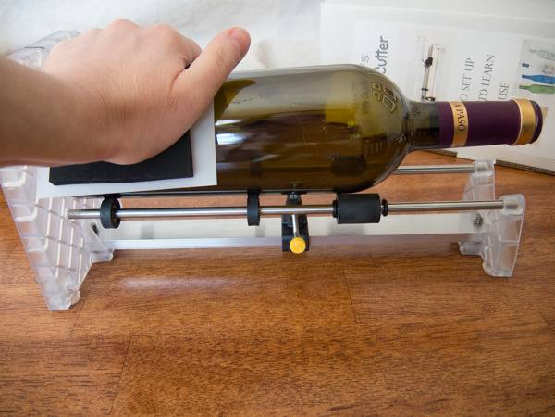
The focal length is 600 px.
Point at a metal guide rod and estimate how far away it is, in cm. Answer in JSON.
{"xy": [285, 211], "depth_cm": 41.3}
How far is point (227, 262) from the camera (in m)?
0.48
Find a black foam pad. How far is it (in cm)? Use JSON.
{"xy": [130, 172], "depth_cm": 37.2}
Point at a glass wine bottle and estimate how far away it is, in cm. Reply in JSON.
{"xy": [342, 129], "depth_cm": 37.6}
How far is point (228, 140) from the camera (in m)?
0.37
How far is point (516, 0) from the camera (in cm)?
52.9
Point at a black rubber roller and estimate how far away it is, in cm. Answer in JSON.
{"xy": [357, 208], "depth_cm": 40.6}
